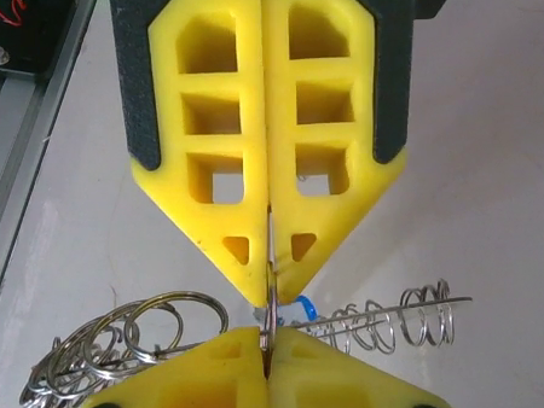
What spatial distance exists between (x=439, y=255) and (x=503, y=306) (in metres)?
0.05

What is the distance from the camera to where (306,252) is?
0.301ft

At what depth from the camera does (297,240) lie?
0.304 feet

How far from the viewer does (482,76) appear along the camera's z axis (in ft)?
1.37

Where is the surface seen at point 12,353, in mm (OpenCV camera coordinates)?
(-143, 82, 260)

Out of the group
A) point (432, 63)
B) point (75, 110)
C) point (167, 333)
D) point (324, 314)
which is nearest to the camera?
point (167, 333)

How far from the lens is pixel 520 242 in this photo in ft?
1.16

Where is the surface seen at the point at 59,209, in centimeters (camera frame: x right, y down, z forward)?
(-13.5, 0.3, 29.9)

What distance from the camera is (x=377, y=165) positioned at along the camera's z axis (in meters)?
0.09

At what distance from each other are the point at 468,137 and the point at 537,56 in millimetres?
136

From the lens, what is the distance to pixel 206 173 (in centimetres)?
9.6

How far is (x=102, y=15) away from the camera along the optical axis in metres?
0.37

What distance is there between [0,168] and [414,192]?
0.29 metres

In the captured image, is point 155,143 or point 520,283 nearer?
point 155,143

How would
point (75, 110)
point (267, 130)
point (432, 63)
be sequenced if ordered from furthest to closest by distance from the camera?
1. point (432, 63)
2. point (75, 110)
3. point (267, 130)

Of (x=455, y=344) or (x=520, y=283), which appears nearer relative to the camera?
(x=455, y=344)

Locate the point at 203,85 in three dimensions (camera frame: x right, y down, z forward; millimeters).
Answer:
(-12, -21, 83)

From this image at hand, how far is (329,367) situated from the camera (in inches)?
2.98

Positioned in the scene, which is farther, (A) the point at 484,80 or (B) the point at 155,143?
(A) the point at 484,80

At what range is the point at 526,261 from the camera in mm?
347

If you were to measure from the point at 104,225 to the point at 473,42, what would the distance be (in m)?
0.36
